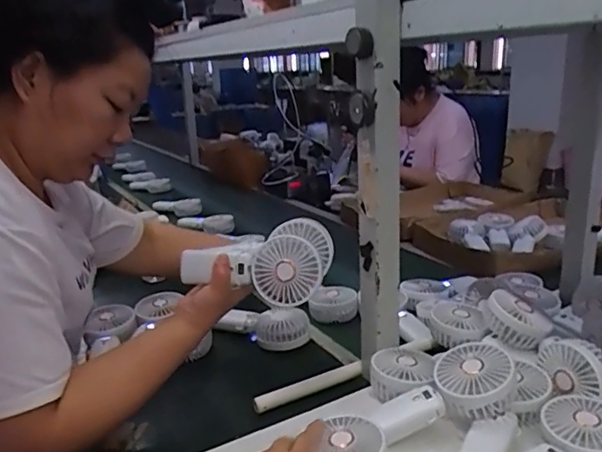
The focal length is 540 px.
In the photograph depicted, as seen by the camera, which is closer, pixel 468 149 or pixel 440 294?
pixel 440 294

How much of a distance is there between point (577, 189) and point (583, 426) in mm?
534

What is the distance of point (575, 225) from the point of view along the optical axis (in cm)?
98.3

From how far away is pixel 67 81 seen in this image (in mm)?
663

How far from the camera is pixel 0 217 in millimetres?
570

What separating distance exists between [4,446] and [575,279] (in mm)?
907

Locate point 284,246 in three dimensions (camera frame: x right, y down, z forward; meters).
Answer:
(-0.022, 0.026, 0.696)

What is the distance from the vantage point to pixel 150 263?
39.18 inches

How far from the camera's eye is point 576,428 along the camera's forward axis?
577mm

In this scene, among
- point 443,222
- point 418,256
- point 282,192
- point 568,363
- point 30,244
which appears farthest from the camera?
point 282,192

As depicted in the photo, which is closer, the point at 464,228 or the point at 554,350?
the point at 554,350

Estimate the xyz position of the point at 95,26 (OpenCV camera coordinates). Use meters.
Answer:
(-0.239, -0.232, 0.629)

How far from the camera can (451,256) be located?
4.250 ft

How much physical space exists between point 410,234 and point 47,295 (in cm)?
100.7

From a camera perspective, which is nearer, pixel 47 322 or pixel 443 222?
pixel 47 322

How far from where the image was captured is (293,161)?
90.41 inches

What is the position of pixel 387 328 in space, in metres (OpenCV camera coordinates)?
(0.117, 0.138, 0.733)

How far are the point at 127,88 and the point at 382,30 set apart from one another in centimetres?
33.2

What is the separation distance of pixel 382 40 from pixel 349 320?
0.528 meters

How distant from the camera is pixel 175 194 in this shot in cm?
237.0

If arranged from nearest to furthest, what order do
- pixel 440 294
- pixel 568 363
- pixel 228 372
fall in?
pixel 568 363
pixel 228 372
pixel 440 294

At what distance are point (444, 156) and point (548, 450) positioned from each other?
1.784 metres

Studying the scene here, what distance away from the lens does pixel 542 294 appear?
900 millimetres
